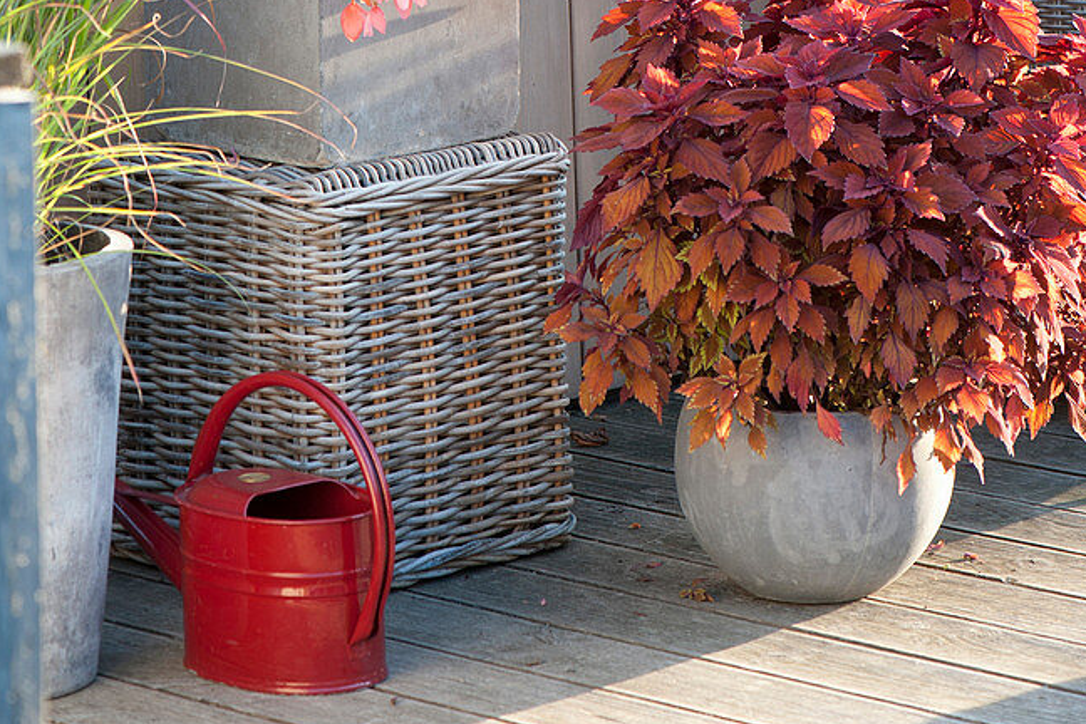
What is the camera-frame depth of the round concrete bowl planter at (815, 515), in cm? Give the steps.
Edge pixels: (676, 489), (953, 489)
Real size across the view ≈ 28.2 cm
Size in the image = 953 - 676 = 277 px
Focal length ≈ 4180 px
Distance from the camera = focal length × real size / size in the image = 4180 × 28.2 / 277 = 425.5 cm
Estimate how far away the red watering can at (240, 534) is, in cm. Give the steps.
Edge pixels: (270, 371), (270, 693)
Real size across the view ≈ 30.8 cm
Size in the image = 693 - 371 = 322 px
Distance from the camera = focal length × real size / size in the image = 4180 × 30.8 / 322 = 399.8 cm
